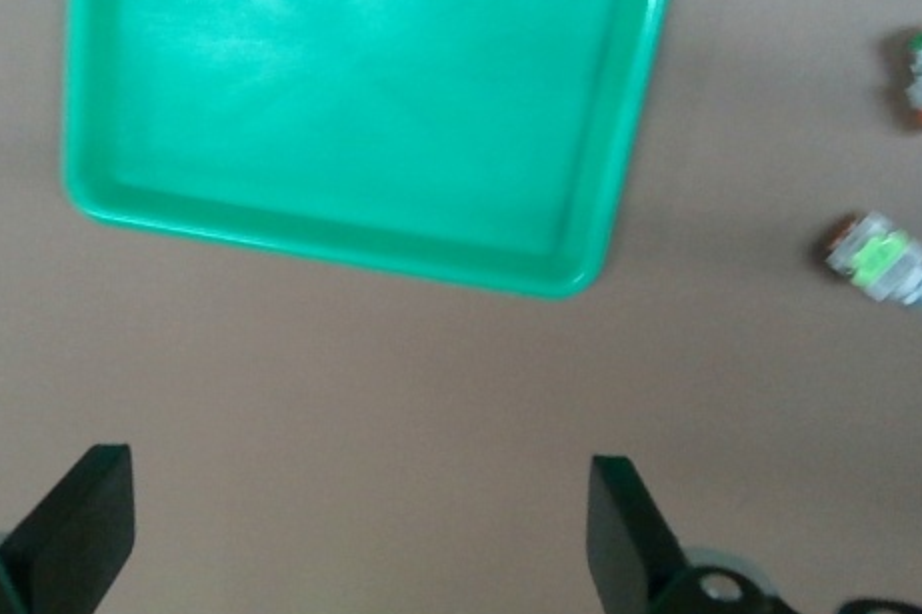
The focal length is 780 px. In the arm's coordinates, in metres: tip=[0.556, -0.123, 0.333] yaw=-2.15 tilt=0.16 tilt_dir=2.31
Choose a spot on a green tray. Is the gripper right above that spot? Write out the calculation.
Green tray: pixel (365, 45)
Spot straight below the gripper: (414, 175)
Error right in the image ≈ -0.028 m
Error up in the image ≈ 0.082 m
Image right, in the arm's axes = (cos(yaw), sin(yaw)) = (cos(-2.15), sin(-2.15)) = (-0.547, -0.837)
Image up, in the arm's axes = (-sin(yaw), cos(yaw)) = (0.837, -0.547)
Move = error right × image right + error up × image up = -0.028 × (-0.547, -0.837) + 0.082 × (0.837, -0.547) = (0.084, -0.021) m
Goal = tip + move = (0.556, -0.123) + (0.084, -0.021) = (0.640, -0.144) m
Distance to move = √(0.084² + (-0.021)²) = 0.087 m
Lined up (within 0.02 m)? 0.087 ≥ 0.02, so no
